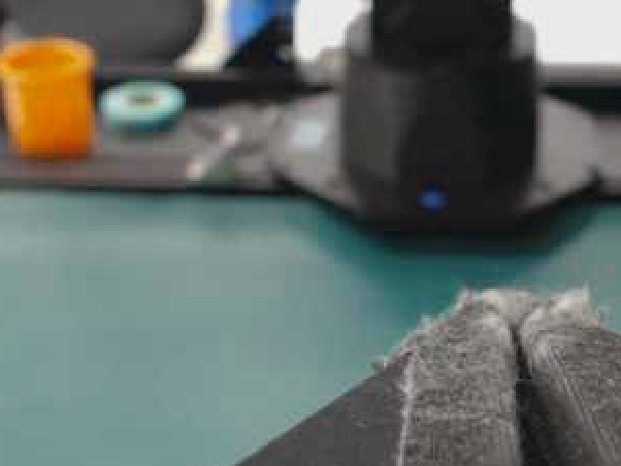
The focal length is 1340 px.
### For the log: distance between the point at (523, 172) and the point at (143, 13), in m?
They're about 0.899m apart.

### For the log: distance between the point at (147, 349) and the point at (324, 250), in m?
They're about 0.132m apart.

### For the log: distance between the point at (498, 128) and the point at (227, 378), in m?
They're about 0.201m apart.

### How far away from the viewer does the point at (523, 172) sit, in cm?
Looks like 74.8cm.

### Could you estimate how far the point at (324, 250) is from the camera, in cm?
It's roughly 75.7cm from the lens.

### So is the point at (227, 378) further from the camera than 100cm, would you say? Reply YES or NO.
NO

